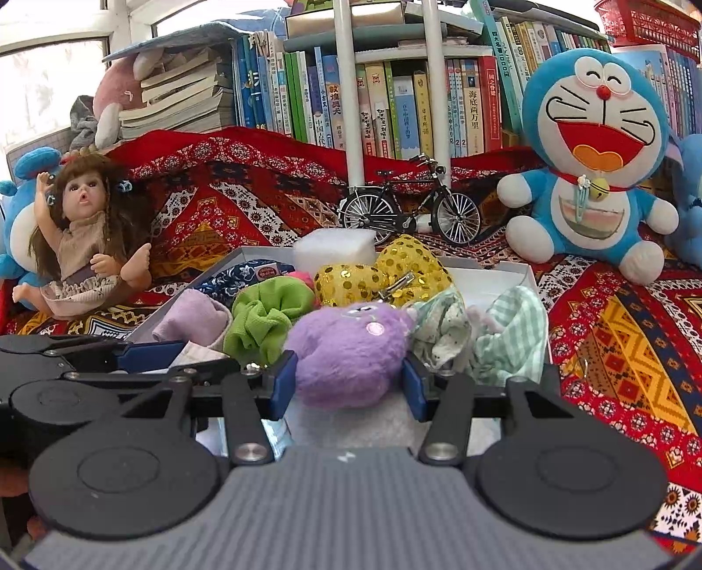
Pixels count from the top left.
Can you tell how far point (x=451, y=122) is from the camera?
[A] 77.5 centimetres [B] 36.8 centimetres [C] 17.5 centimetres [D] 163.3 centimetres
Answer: B
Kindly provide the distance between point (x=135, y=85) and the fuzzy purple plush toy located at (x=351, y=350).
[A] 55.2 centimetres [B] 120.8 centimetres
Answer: A
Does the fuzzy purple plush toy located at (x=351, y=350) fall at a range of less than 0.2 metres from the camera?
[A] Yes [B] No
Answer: A
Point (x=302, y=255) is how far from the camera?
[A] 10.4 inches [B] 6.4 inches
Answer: A
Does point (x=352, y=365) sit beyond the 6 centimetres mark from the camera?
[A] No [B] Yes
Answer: B
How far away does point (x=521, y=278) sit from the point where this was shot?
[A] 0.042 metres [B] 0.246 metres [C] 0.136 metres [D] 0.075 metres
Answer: B
